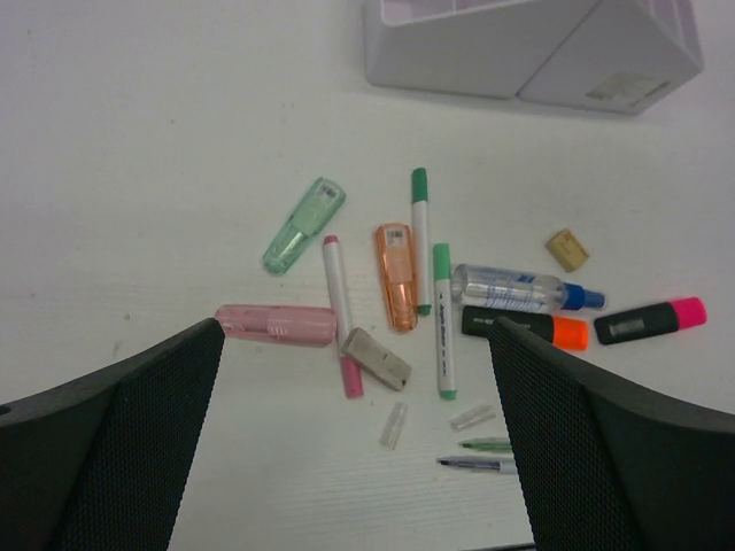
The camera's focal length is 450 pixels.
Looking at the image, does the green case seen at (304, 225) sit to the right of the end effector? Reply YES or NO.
NO
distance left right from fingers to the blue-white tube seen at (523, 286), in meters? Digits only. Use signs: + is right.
+0.124
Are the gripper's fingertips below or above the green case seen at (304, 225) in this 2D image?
below
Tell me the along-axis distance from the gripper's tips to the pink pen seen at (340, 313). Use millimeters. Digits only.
122
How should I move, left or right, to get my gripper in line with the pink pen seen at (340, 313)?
left
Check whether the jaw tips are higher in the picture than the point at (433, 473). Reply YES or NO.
YES
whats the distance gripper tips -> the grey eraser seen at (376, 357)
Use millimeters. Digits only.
174
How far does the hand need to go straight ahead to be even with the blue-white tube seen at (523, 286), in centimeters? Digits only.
14.5
